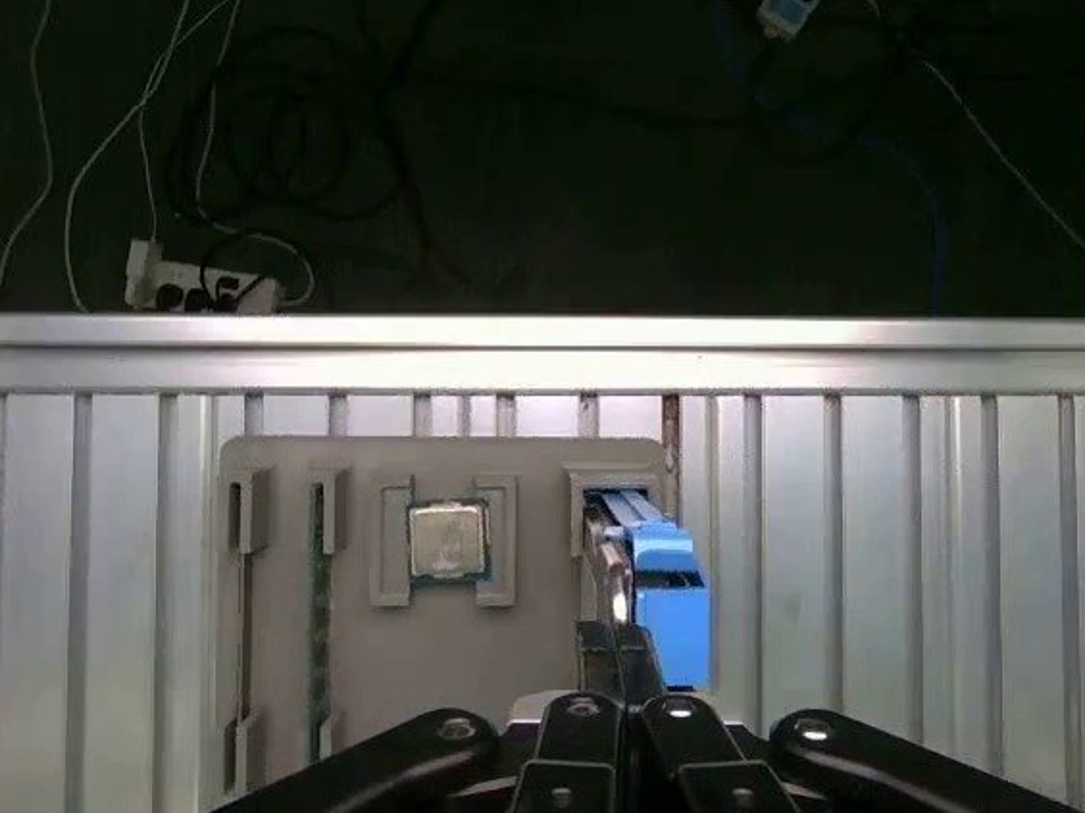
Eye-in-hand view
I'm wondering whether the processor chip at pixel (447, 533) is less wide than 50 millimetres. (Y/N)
Y.

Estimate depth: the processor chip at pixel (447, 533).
About 13.3 inches.

